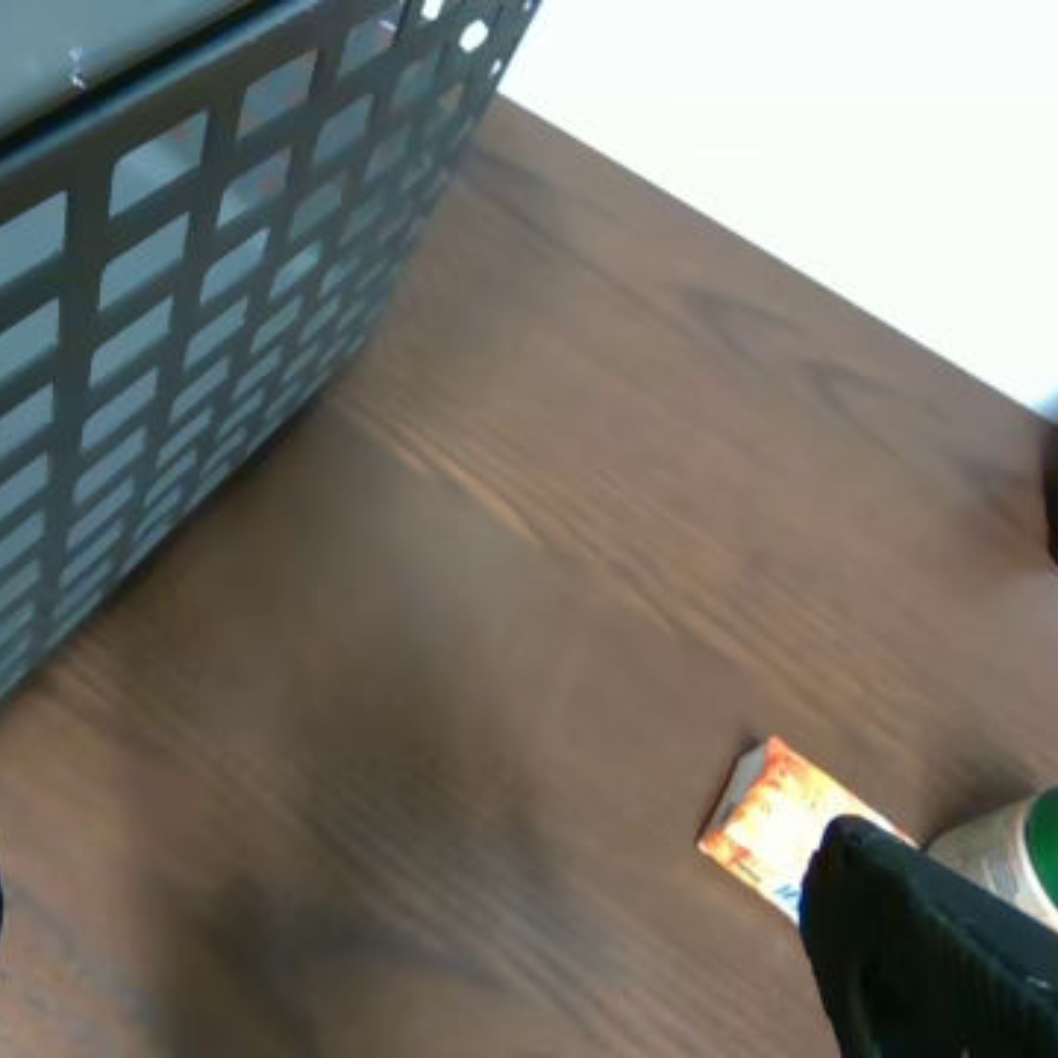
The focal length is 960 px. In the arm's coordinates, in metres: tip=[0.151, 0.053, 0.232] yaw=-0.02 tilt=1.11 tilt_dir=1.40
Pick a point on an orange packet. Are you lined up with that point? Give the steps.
Orange packet: at (783, 797)
Spot straight below the gripper: below the picture
Error right in the picture: about 0.218 m
Error up in the picture: about 0.106 m
Picture right, in the arm's axes = (cos(yaw), sin(yaw)) = (cos(-0.02), sin(-0.02)) = (1.000, -0.020)
Picture up, in the arm's axes = (-sin(yaw), cos(yaw)) = (0.020, 1.000)
Move = error right * picture right + error up * picture up = 0.218 * (1.000, -0.020) + 0.106 * (0.020, 1.000) = (0.220, 0.102) m
New position = tip + move = (0.151, 0.053) + (0.220, 0.102) = (0.371, 0.155) m
Distance to move = sqrt(0.220^2 + 0.102^2) = 0.242 m
Lined up (within 0.02 m)? 0.242 >= 0.02, so no
